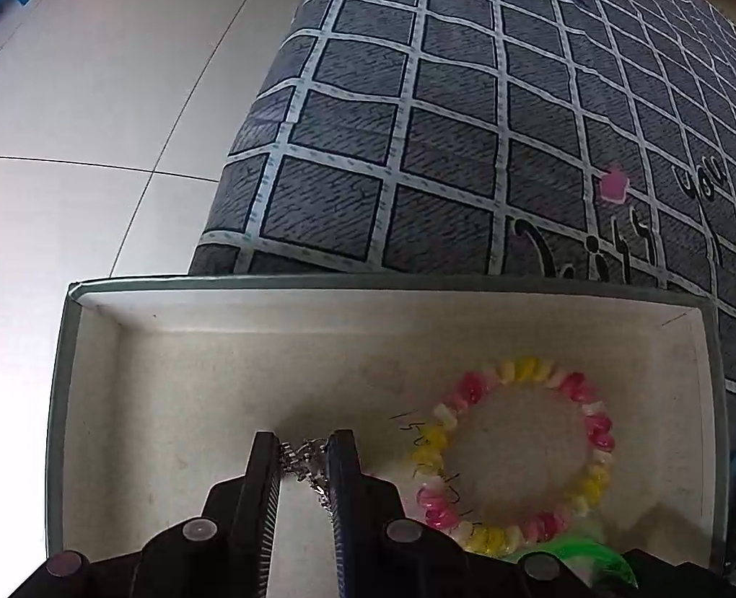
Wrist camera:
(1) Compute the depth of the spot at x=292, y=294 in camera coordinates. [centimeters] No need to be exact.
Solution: 12 cm
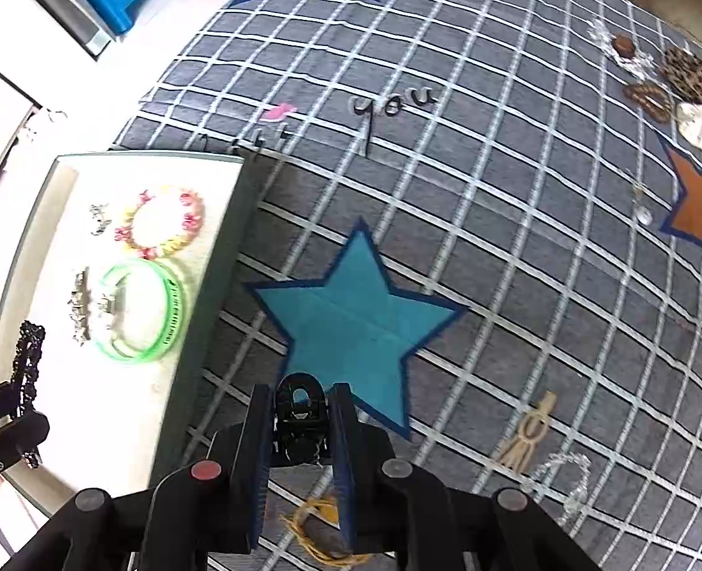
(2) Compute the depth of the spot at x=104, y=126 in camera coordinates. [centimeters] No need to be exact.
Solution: 104 cm
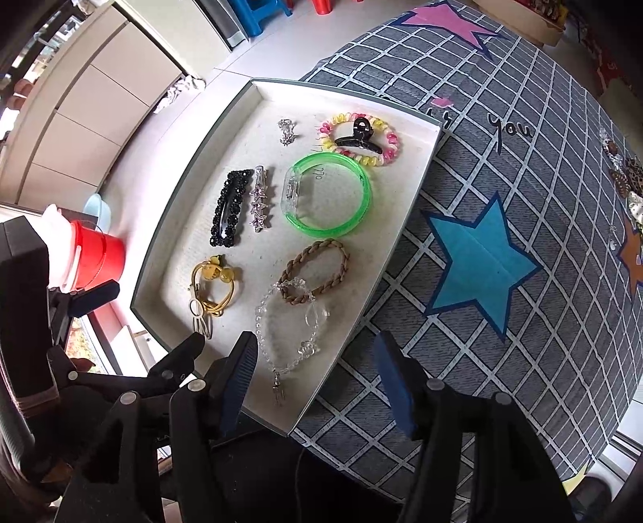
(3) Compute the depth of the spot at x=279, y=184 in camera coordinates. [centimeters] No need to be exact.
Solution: 22 cm
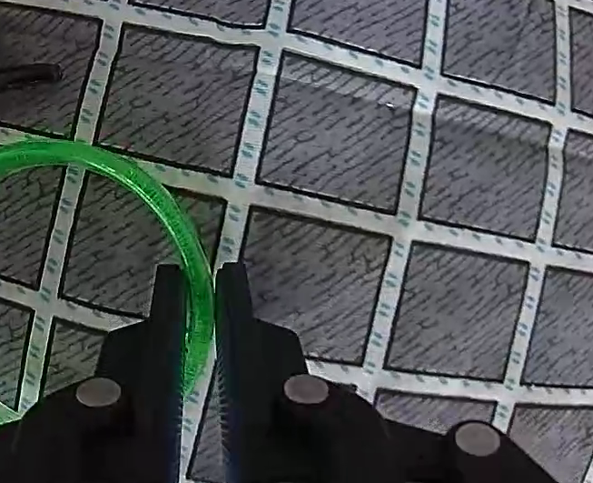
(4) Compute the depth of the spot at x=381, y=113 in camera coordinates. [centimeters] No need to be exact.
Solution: 14 cm
